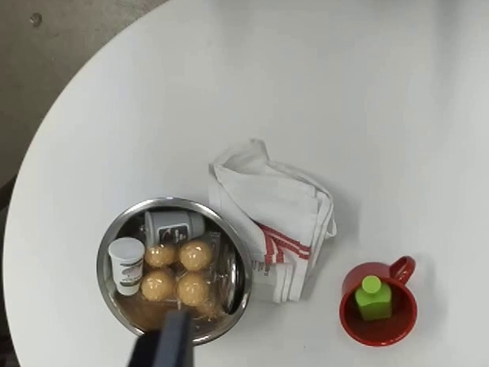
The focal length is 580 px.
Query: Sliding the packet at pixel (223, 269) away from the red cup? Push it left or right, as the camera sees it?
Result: left
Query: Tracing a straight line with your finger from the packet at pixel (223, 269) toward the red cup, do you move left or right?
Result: right
